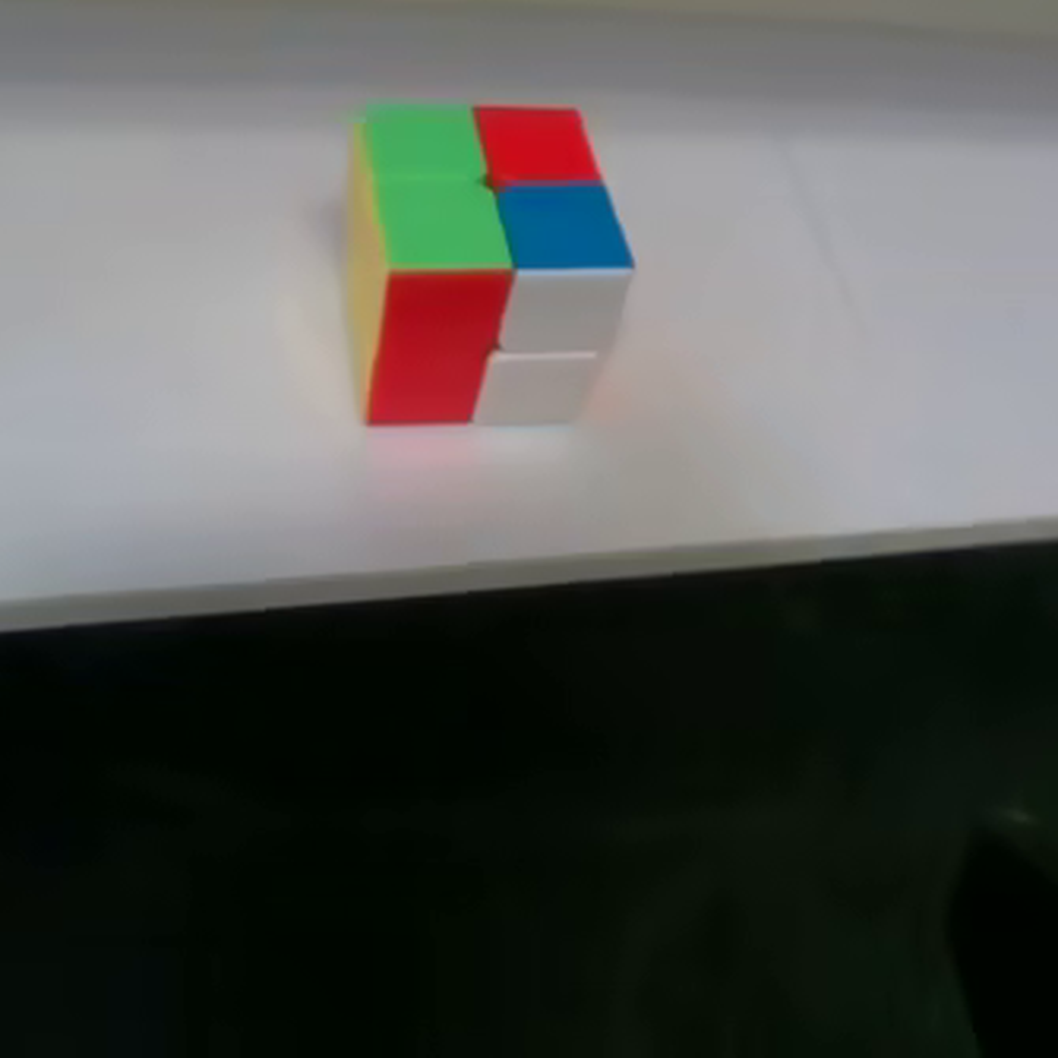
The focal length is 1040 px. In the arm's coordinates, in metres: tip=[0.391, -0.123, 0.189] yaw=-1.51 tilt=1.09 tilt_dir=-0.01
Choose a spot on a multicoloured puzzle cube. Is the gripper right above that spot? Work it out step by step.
Multicoloured puzzle cube: at (491, 266)
Spot straight below the gripper: (361, 1038)
Offset right in the image ≈ 0.008 m
Offset up in the image ≈ 0.118 m
Image right, in the arm's axes = (cos(yaw), sin(yaw)) = (cos(-1.51), sin(-1.51)) = (0.061, -0.998)
Image up, in the arm's axes = (-sin(yaw), cos(yaw)) = (0.998, 0.061)
Move = offset right × image right + offset up × image up = 0.008 × (0.061, -0.998) + 0.118 × (0.998, 0.061) = (0.118, -0.001) m
Target = tip + move = (0.391, -0.123) + (0.118, -0.001) = (0.509, -0.124) m
Length of the move = √(0.118² + (-0.001)²) = 0.118 m
Lined up (within 0.02 m)? 0.118 ≥ 0.02, so no
